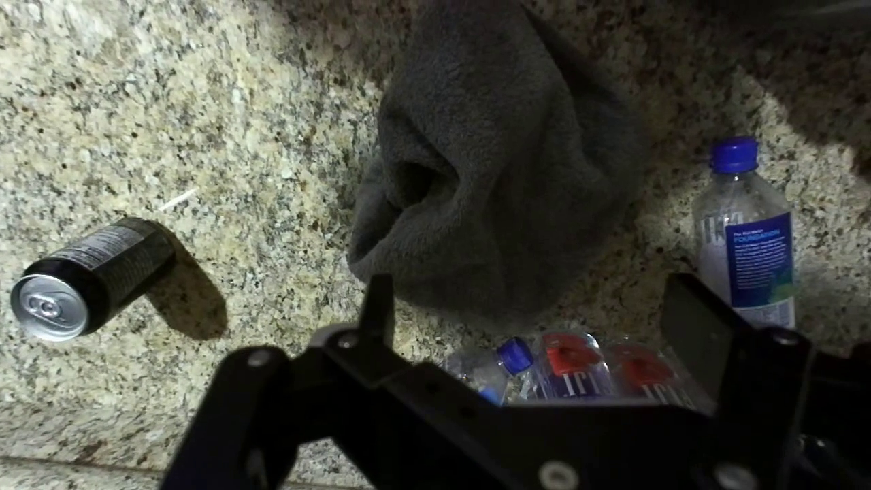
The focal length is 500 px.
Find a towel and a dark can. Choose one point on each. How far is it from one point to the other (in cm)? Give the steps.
Towel: at (503, 156), depth ≈ 32.5 cm
Dark can: at (96, 279), depth ≈ 36.8 cm
Offset across the image ≈ 30.6 cm
Depth offset = 36.8 − 32.5 = 4.3 cm
Total distance = √(offset across the image² + depth offset²) = √(30.6² + 4.3²) = 30.9 cm
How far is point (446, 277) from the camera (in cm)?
39.4
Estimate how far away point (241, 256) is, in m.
0.473
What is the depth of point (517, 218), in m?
0.384
